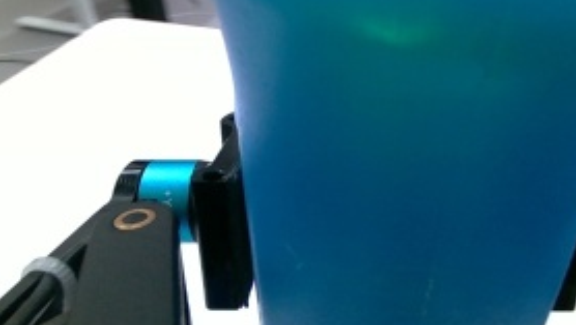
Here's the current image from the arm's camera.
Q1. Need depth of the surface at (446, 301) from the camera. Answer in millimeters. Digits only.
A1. 66

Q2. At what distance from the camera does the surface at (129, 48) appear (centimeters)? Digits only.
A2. 52.1

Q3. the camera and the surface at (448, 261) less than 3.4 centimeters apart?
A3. no

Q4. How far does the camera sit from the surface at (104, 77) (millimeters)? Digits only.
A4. 472

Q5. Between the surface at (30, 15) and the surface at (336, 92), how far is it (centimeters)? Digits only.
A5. 224.2

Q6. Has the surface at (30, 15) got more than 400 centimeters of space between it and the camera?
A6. no

